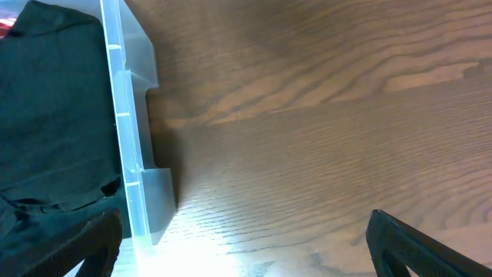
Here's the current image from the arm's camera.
[request] the depth at the container at (137, 171), in cm? Number only.
[reply] 18
[request] How far is the black garment at (60, 168) from where the fingertips are, in cm? Number only.
[reply] 22
[request] From the wrist camera, does the container at (137, 171) show up left or right of the gripper?
[reply] left
